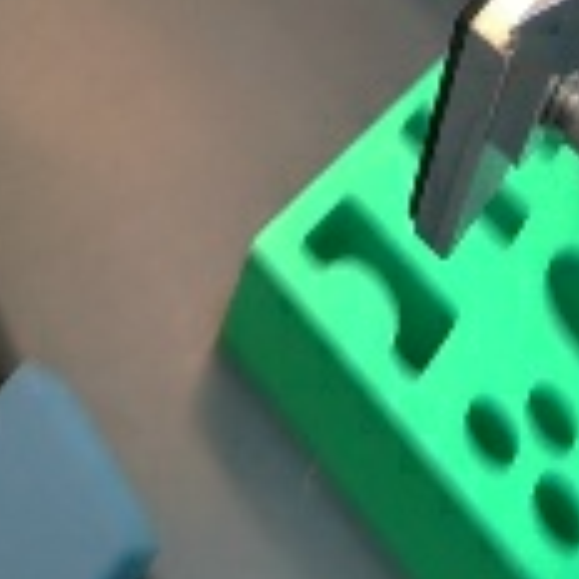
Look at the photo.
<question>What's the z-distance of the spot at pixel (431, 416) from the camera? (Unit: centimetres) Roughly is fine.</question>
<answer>Roughly 31 cm.</answer>
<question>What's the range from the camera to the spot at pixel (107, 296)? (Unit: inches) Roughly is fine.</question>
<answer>The camera is 13 in from the spot at pixel (107, 296).</answer>
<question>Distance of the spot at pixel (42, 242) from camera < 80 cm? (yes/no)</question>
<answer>yes</answer>
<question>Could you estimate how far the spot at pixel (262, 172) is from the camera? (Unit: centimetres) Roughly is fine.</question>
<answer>41 cm.</answer>
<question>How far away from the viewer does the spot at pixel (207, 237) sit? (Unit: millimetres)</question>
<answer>Its depth is about 375 mm.</answer>
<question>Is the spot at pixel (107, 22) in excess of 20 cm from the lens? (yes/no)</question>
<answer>yes</answer>
